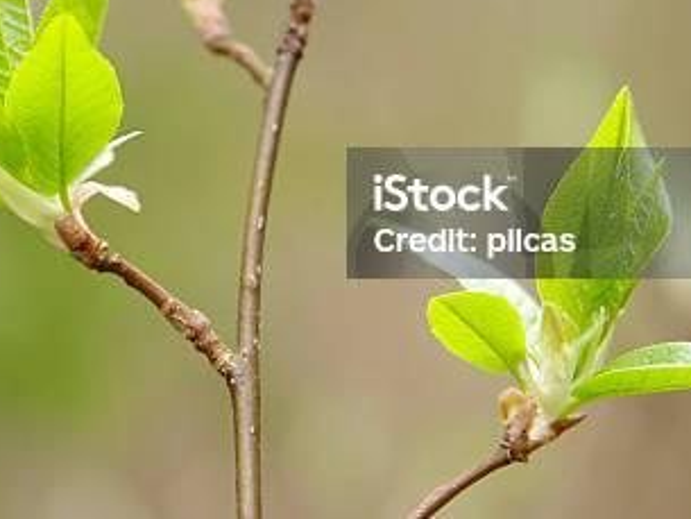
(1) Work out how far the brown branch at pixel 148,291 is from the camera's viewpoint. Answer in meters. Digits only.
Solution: 0.284
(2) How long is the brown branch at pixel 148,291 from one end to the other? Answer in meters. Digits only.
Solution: 0.029
